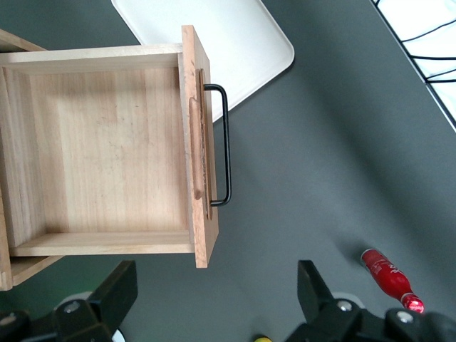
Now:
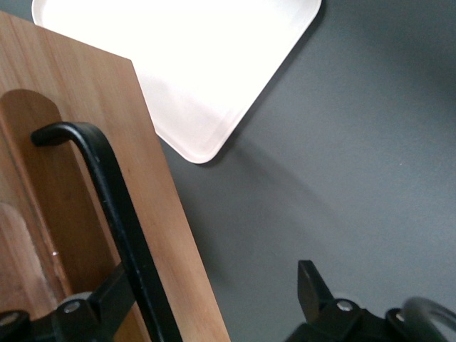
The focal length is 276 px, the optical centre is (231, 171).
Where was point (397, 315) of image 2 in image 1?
on the gripper
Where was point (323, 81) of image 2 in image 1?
[283, 101]
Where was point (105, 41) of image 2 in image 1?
[161, 31]
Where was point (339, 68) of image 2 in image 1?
[292, 97]
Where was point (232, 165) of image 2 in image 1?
[221, 132]
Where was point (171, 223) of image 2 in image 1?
[212, 138]
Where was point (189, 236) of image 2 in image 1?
[214, 149]
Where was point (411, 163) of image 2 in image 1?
[312, 154]
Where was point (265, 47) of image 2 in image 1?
[258, 72]
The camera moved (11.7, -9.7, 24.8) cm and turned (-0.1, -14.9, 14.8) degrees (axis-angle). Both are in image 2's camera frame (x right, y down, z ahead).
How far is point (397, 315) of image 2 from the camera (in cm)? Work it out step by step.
In image 1: it moves with the camera, so can't triangulate
Estimated depth ≈ 8.9 cm
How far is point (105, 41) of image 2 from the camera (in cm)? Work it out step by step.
In image 1: (161, 31)
Lens distortion: small
Corrected for the turn = (161, 31) rotated by (0.1, 14.9, -14.8) degrees = (202, 49)
Disparity in x = 202 - 105 = 97 px
Pixels from centre = 202 - 231 = -29 px
Depth = (focal length × move right - pixels from centre × move ahead) / disparity = (276 × 11.7 - (-29) × 24.8) / 97 = (3229.2 - (-719.2)) / 97 = 3948.4 / 97 = 40.7 cm
